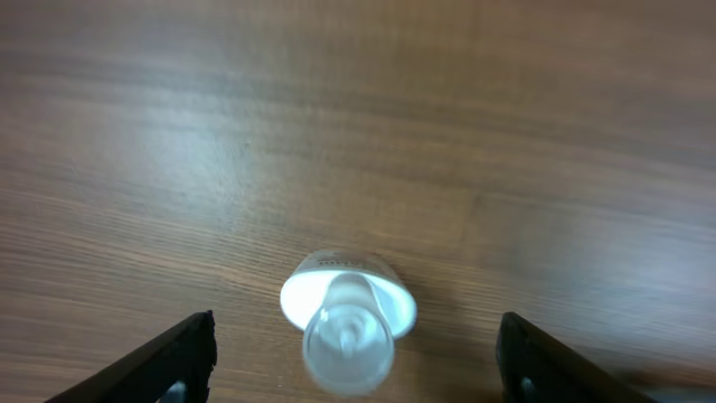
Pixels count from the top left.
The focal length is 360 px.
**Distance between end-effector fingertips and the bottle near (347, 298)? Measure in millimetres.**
33mm

